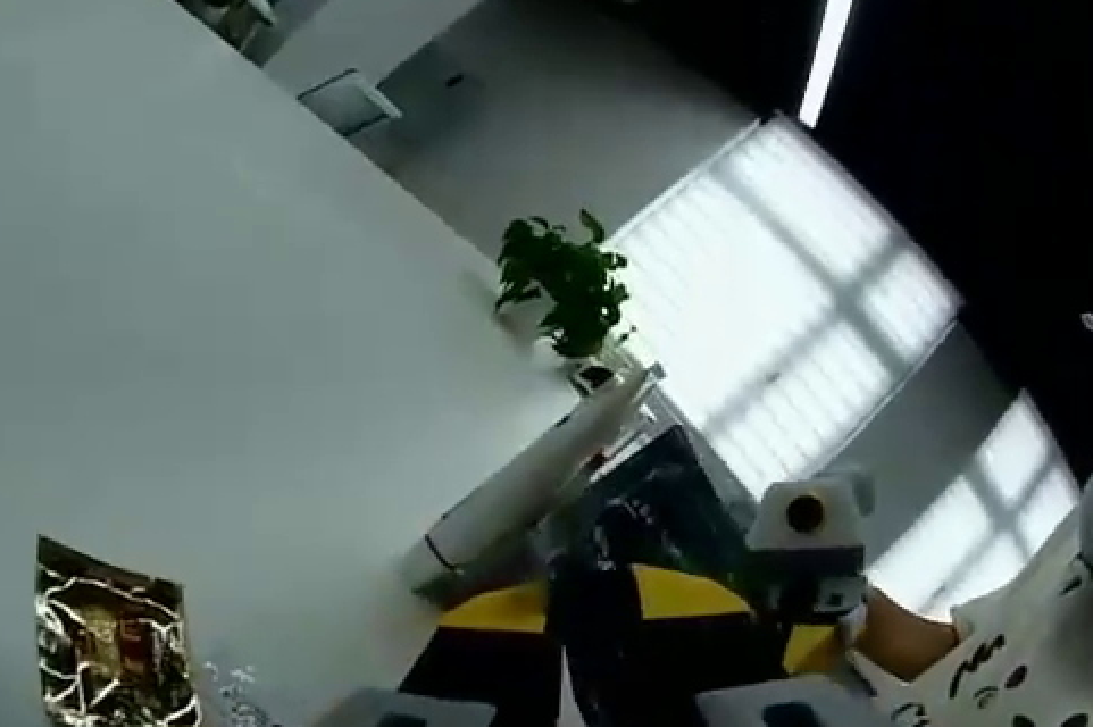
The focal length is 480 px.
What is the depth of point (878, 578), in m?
2.234
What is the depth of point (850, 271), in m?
2.576
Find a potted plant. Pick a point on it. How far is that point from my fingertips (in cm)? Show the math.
Where the fingertips would meet: pixel (580, 536), depth ≈ 12.4 cm
Potted plant: pixel (557, 278), depth ≈ 107.8 cm
Ahead = object depth − fingertip depth = 107.8 − 12.4 = 95.4 cm
Right of the fingertips ≈ -7.1 cm
Down from the fingertips ≈ -21.4 cm
Distance = √(ahead² + right² + down²) = √(95.4² + (-7.1)² + (-21.4)²) = 98.0 cm
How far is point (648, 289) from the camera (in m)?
2.721
